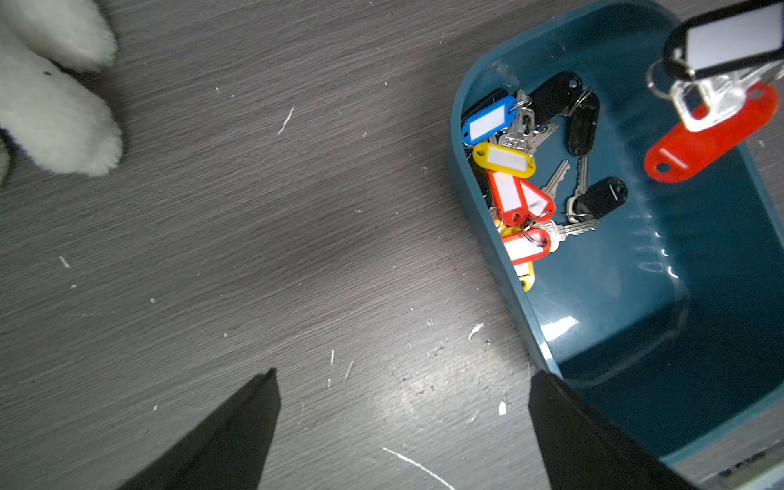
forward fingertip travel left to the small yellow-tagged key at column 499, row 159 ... 14.5 centimetres.
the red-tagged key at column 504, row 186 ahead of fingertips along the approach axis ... 14.2 centimetres.
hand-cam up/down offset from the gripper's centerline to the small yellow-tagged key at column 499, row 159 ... Up 4.4 centimetres.
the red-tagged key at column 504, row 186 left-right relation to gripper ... Right.
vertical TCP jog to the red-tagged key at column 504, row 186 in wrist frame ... Up 2.6 centimetres.
